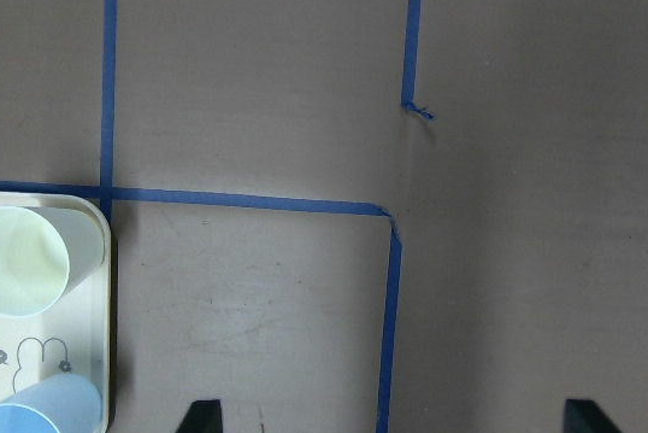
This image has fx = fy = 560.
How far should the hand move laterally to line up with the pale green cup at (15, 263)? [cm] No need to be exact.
Roughly 29 centimetres to the left for the pale green cup at (15, 263).
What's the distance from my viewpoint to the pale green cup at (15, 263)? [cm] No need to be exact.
44 centimetres or so.
